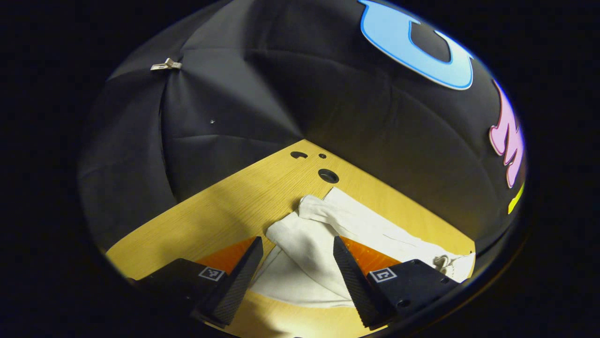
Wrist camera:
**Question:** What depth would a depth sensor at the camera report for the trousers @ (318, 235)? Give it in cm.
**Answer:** 20.2 centimeters

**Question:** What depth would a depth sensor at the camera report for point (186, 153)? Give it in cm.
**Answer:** 41.1 centimeters

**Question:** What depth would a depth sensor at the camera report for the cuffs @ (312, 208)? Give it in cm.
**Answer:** 21.9 centimeters

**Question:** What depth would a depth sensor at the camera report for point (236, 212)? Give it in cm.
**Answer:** 19.2 centimeters

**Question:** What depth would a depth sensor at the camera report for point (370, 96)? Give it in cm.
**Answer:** 27.2 centimeters

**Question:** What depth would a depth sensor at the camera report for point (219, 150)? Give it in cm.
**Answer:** 46.5 centimeters

